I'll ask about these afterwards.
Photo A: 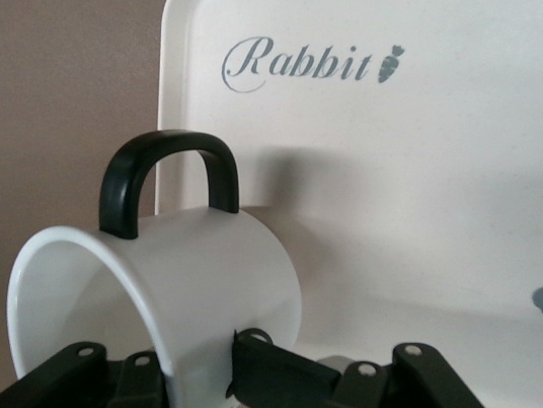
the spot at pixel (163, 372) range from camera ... 0.109 meters.
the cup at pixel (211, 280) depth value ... 0.131 meters.
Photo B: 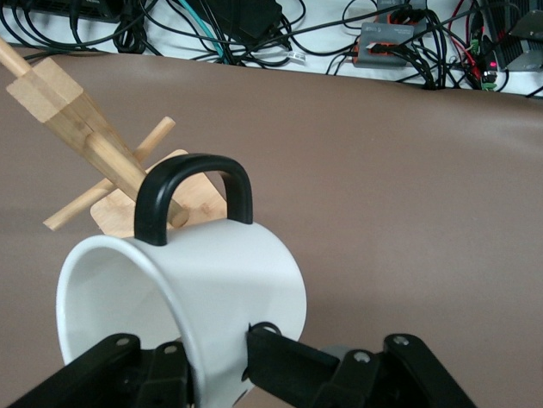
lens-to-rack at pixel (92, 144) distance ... 0.182 meters.
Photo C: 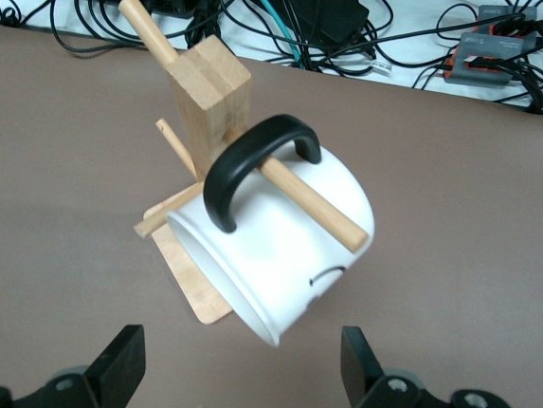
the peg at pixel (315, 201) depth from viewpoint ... 0.144 meters.
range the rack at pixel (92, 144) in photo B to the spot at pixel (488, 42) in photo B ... 0.722 meters.
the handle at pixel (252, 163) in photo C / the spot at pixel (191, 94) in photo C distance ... 0.036 meters.
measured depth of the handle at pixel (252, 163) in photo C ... 0.153 meters.
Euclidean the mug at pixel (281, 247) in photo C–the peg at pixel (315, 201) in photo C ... 0.043 meters.
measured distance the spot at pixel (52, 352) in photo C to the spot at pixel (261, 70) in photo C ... 0.455 meters.
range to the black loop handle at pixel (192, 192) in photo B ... 0.491 meters.
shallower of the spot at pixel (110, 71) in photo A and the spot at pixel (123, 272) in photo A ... The spot at pixel (123, 272) in photo A.
